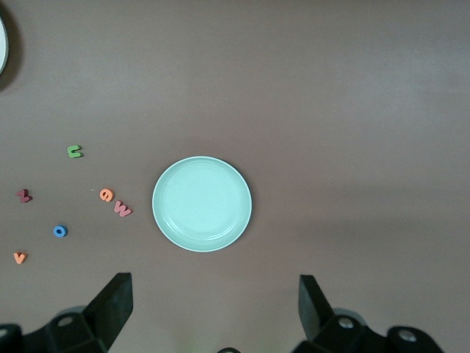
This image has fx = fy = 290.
**how far in front of the tool tip is the plate located at column 201, row 198, along the approach
A. 420 millimeters
B. 622 millimeters**
A.

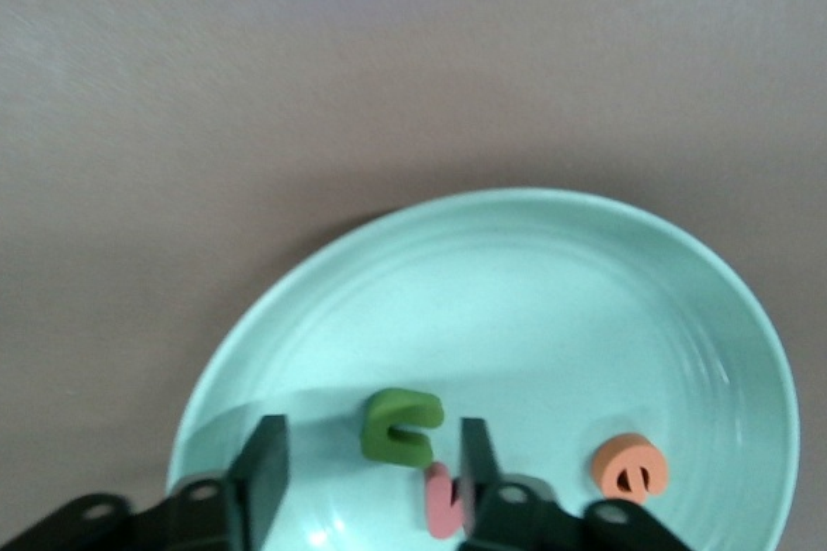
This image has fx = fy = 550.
**how far in front of the tool tip is the plate located at column 567, row 317, along the approach
Roughly is fine.**
20 millimeters

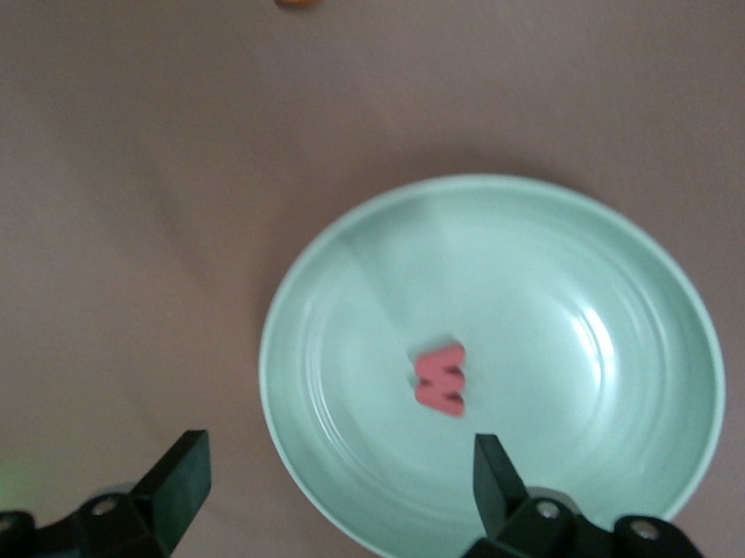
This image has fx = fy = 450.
**how far in front of the tool tip is the green plate located at column 594, row 369, along the approach
A. 23 millimeters
B. 74 millimeters
C. 41 millimeters
D. 13 millimeters**
C.

